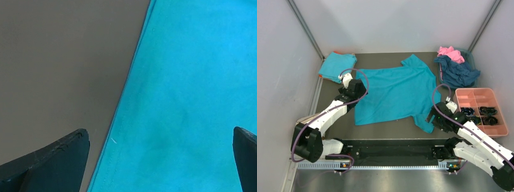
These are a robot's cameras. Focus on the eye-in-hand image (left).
The hem at column 136, row 71 and the spot at pixel column 218, row 25 sit about 11 cm from each other.
The depth of the hem at column 136, row 71 is 27 cm.
The depth at the spot at pixel column 52, row 63 is 27 cm.
The distance of the spot at pixel column 106, row 181 from the spot at pixel column 57, row 168 is about 16 cm.
The distance between the lens and the spot at pixel column 36, row 44 is 27 cm.
The depth at the spot at pixel column 57, row 168 is 11 cm.
The depth of the spot at pixel column 148, row 83 is 27 cm.
Along the camera's viewing axis, the spot at pixel column 106, row 181 is 26 cm out.
